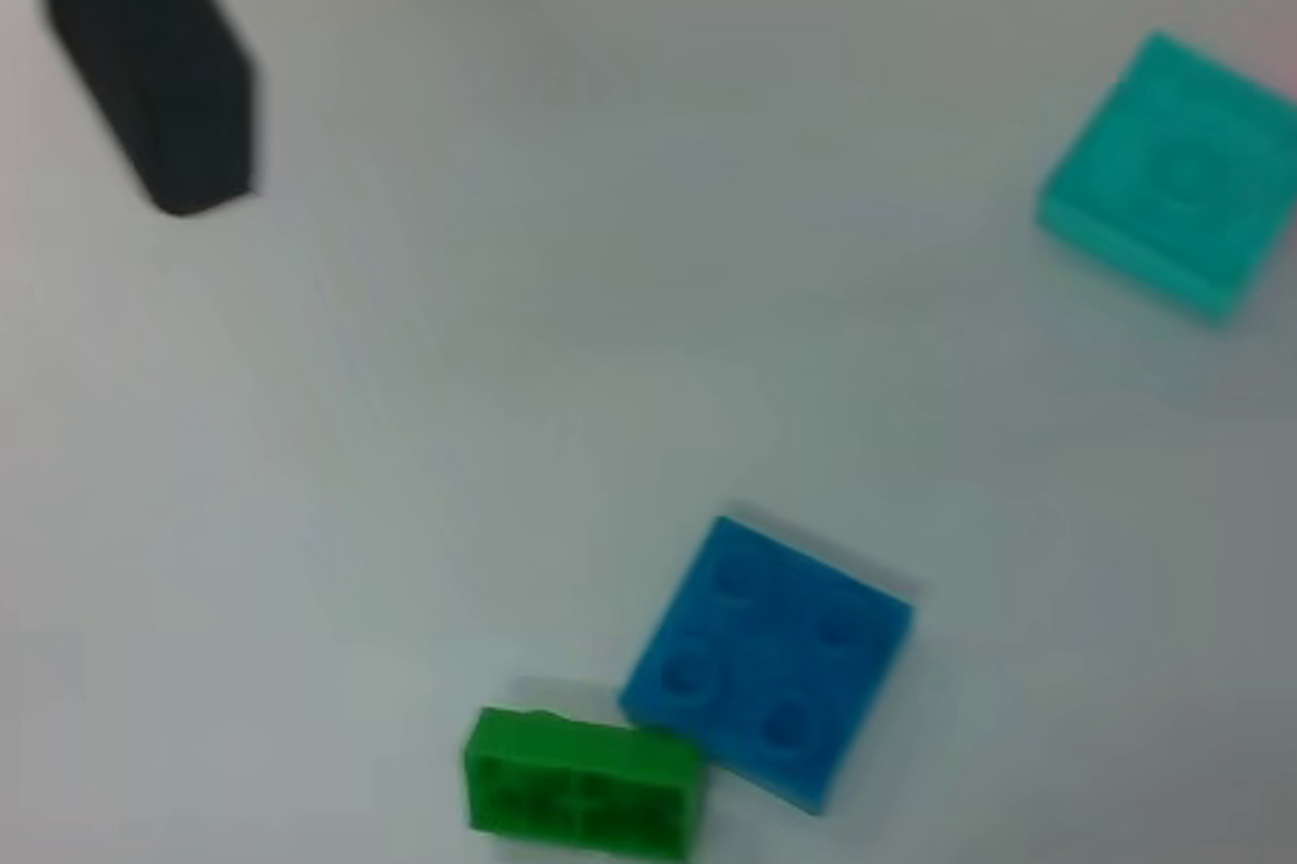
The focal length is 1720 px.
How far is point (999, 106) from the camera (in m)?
0.265
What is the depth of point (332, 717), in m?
0.248
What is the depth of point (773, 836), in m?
0.237
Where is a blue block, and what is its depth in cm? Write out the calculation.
Position in the image: (771, 648)
Edge pixels: (667, 611), (868, 712)
Size in pixels = sqrt((868 - 667)^2 + (712 - 611)^2) = 225 px
Physical size ≈ 3.1 cm
Depth = focal length * physical size / size in pixels = 1720 * 3.1 / 225 = 23.7 cm
